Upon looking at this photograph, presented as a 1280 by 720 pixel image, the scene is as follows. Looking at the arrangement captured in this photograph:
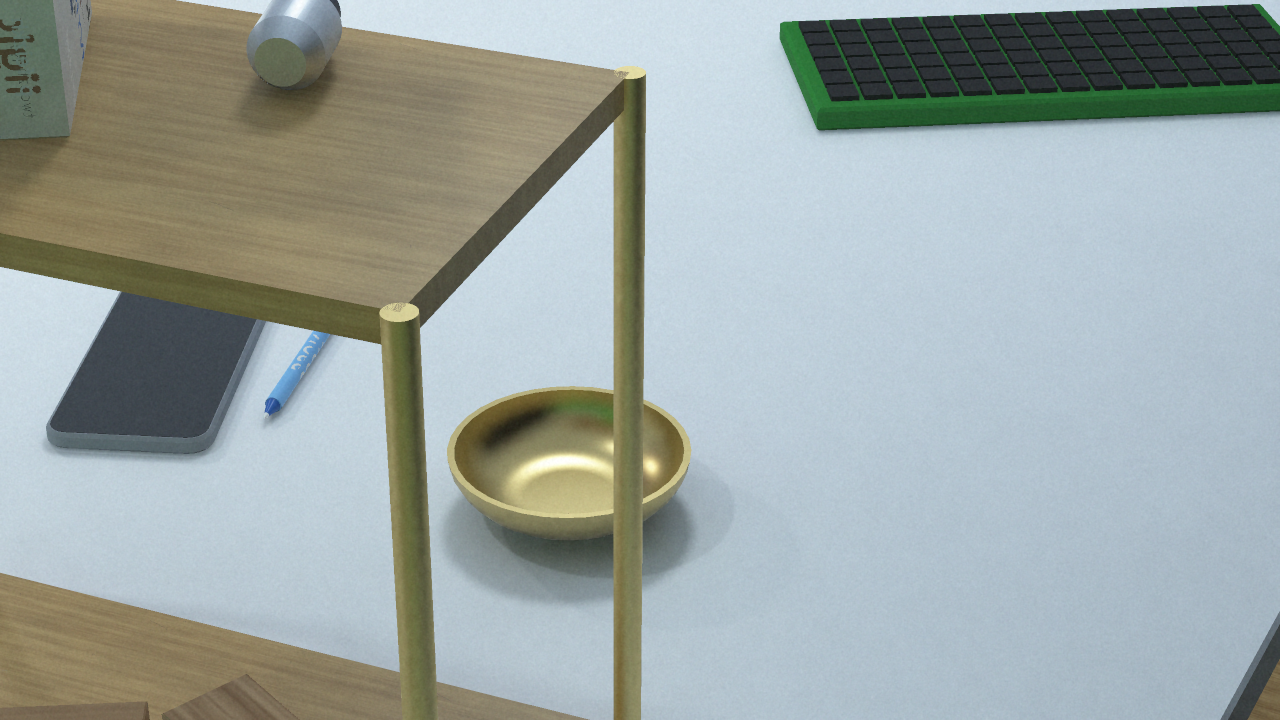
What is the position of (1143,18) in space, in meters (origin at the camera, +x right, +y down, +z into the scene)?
(0.305, -0.207, 1.435)

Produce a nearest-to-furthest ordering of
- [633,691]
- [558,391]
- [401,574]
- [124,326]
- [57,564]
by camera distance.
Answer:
1. [401,574]
2. [633,691]
3. [57,564]
4. [558,391]
5. [124,326]

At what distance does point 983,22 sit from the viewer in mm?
1426

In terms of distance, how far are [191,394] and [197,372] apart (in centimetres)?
1.9

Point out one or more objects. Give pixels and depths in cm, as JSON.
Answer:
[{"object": "bowl", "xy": [559, 461], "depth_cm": 102.9}, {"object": "plug", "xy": [294, 41], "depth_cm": 70.3}]

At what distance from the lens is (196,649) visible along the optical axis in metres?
0.90

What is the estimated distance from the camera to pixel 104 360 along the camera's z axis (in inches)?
43.01

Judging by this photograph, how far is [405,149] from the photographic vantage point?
2.241 feet

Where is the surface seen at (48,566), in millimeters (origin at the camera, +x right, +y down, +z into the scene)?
(-241, 84, 966)

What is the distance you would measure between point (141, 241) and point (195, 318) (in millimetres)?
500

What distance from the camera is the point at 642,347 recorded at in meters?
0.78

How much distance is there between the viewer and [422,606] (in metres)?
0.64

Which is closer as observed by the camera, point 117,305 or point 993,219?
point 117,305

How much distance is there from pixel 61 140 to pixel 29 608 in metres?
0.29

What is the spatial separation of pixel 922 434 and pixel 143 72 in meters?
0.45

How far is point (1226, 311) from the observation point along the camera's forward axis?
1156mm

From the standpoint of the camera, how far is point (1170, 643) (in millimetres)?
926

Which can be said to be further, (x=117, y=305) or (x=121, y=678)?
(x=117, y=305)
